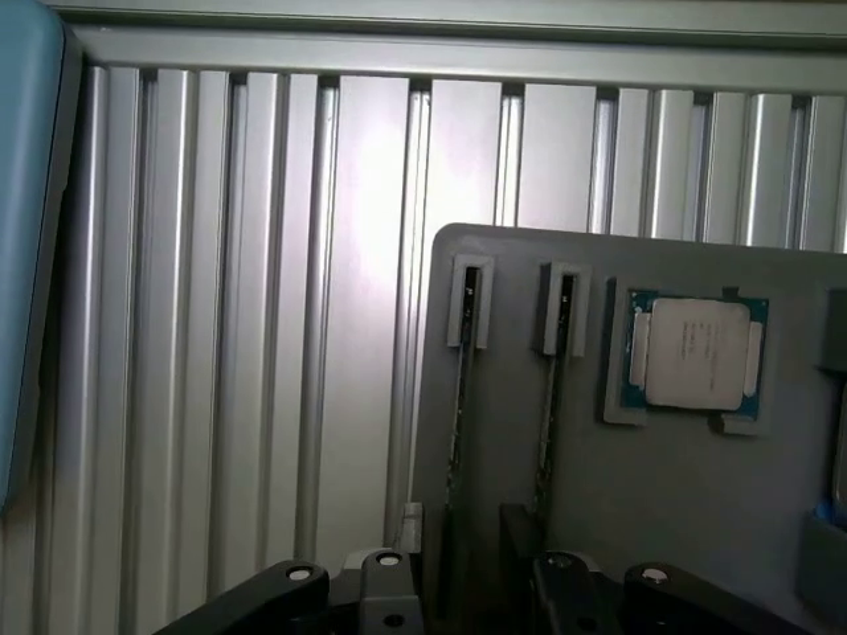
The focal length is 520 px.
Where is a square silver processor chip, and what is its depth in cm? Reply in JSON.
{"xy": [695, 369], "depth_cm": 20.0}
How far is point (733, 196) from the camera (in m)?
0.219
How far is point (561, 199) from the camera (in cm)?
22.2
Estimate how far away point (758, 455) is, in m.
0.213
